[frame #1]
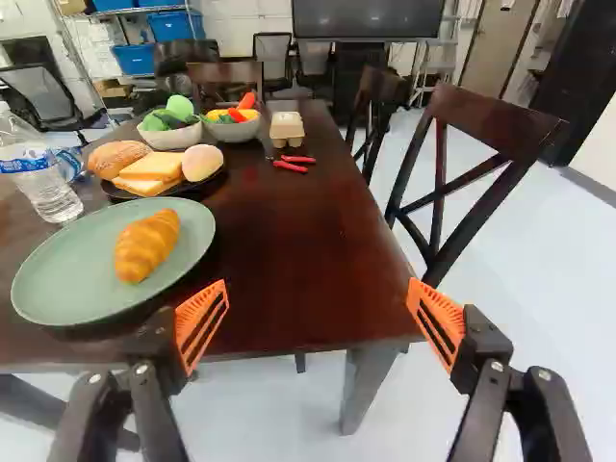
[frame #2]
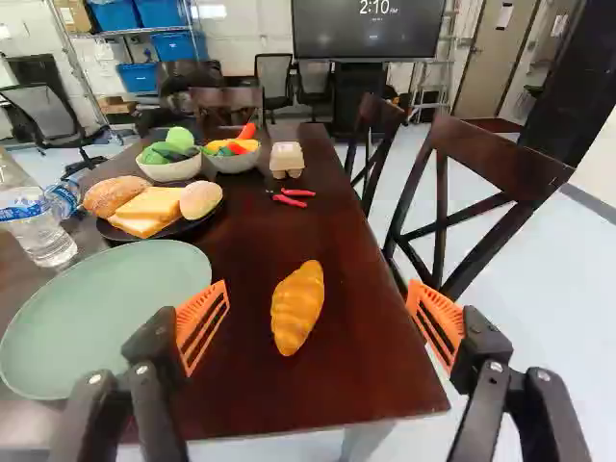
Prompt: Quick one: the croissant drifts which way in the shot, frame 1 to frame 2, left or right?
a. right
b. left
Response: a. right

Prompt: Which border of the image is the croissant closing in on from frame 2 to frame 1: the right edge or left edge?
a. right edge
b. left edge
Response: b. left edge

